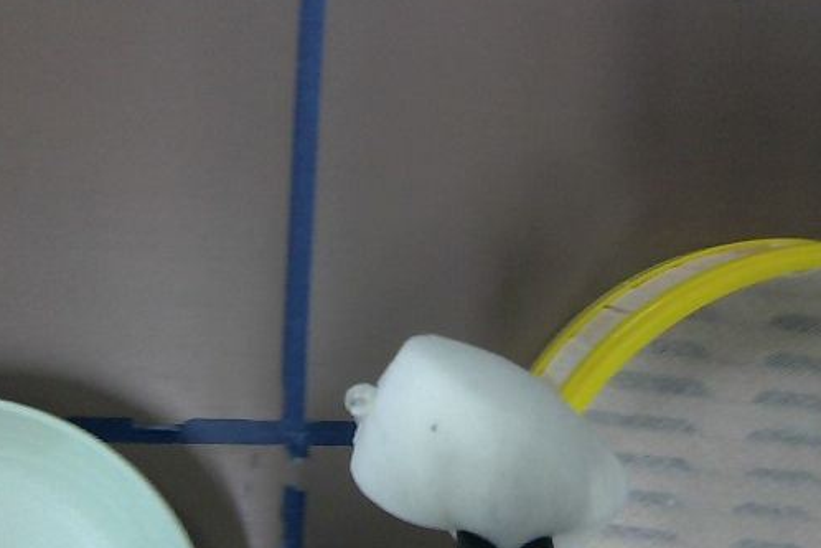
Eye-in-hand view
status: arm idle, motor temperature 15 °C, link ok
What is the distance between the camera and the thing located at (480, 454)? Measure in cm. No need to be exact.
17cm

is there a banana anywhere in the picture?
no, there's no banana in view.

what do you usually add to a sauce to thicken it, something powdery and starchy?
cornstarch or flour

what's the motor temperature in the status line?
15 °c

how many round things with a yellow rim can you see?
there's just one.

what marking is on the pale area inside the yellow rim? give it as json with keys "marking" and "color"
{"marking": "short dashes in rows", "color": "grey"}

